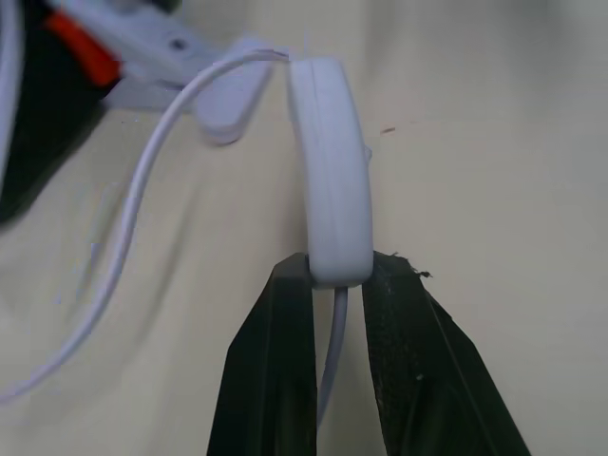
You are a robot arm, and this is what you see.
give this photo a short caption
gripper holding an inline cord switch
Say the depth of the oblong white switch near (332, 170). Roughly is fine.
8 cm
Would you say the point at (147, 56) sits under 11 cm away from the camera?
no
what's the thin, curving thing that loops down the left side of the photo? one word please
cord
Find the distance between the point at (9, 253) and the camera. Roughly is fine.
18 cm
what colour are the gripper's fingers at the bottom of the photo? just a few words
black
